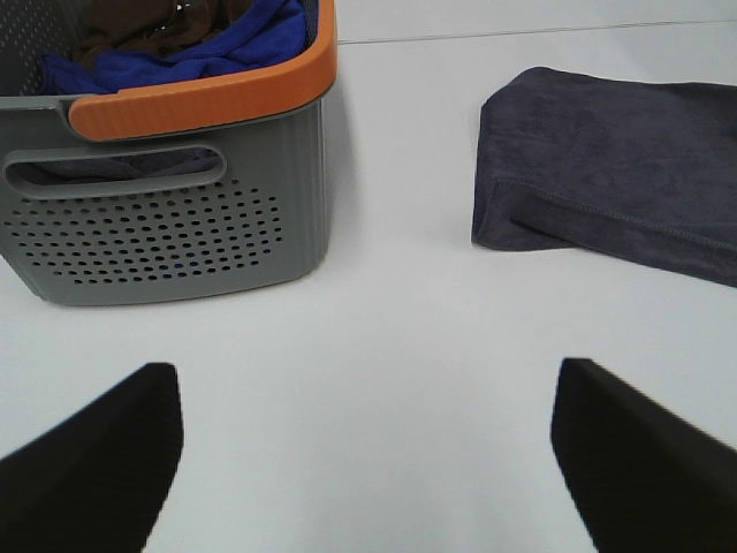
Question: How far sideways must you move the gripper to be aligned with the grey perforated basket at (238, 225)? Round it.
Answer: left 8 cm

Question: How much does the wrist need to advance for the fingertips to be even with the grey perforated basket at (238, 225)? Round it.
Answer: 26 cm

